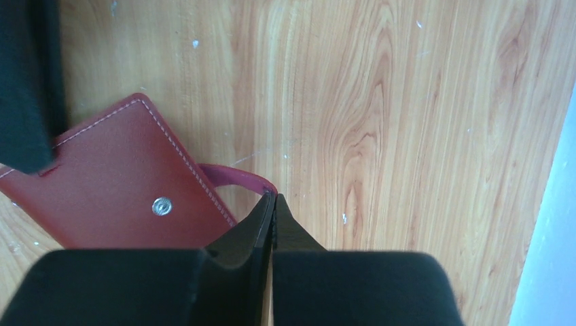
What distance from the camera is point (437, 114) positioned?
264mm

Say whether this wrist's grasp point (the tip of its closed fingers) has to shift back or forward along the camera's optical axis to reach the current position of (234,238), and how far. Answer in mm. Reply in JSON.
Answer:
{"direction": "back", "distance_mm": 62}

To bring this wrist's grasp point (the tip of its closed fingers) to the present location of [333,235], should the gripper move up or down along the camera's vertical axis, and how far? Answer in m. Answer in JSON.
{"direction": "down", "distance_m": 0.041}

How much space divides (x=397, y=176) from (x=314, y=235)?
0.301ft

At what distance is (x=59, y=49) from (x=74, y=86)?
26 mm

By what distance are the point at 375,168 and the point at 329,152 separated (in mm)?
50

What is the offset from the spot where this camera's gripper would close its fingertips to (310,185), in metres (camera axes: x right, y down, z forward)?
(0.025, -0.001, 0.069)

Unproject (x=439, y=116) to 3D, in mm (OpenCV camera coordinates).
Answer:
(140, -41, 265)

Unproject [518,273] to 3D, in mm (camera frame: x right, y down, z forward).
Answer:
(347, 167, 431)

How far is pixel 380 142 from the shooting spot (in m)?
0.240

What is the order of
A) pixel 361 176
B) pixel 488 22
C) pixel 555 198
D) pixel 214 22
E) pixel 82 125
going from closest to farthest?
pixel 82 125, pixel 214 22, pixel 361 176, pixel 488 22, pixel 555 198

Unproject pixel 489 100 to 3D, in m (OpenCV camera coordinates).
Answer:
(0.208, -0.062, 0.295)

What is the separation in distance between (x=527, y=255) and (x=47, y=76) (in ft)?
1.913

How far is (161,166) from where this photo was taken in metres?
0.141

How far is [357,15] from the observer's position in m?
0.201

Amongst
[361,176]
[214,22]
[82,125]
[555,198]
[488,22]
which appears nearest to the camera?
[82,125]

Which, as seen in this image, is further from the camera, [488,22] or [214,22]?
[488,22]

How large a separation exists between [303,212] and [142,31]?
0.506 ft

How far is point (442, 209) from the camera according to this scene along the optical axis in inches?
11.90

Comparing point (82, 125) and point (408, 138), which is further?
point (408, 138)

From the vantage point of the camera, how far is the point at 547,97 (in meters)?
0.346

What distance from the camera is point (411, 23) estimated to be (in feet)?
0.737

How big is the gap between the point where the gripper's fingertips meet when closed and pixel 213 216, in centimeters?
3.5

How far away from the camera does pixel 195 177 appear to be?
0.485ft

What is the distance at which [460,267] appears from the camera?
1.144ft

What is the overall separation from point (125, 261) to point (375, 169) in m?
0.231

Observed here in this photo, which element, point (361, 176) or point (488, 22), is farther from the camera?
point (488, 22)
